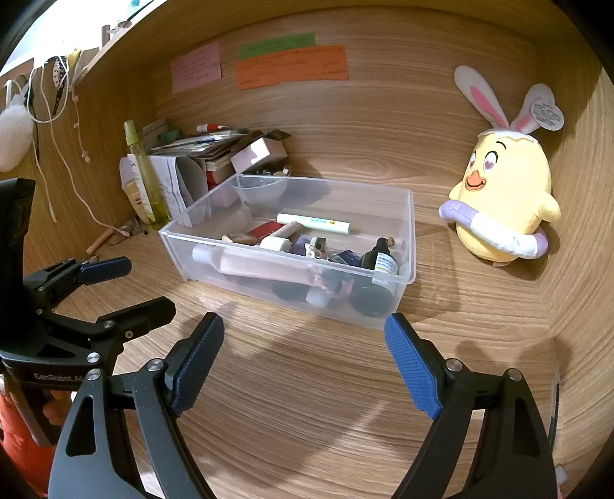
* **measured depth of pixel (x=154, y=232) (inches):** 15.5
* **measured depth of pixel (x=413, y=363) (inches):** 3.1
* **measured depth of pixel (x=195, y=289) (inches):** 10.6
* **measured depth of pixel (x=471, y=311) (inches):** 8.0
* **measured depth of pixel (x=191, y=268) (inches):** 10.2
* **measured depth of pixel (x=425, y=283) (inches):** 9.6
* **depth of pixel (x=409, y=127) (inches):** 12.0
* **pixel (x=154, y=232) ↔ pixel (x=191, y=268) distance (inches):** 8.4
